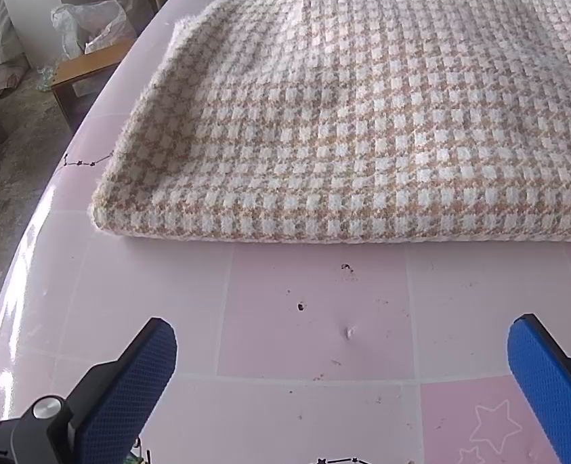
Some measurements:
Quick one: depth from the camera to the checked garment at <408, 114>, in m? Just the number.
0.240
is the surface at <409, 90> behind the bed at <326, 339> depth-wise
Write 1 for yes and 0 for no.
1
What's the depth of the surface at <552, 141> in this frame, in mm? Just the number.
215
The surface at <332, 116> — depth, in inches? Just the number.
10.1
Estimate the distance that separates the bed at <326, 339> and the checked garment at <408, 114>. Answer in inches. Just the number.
5.6
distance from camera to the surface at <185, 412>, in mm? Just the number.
193
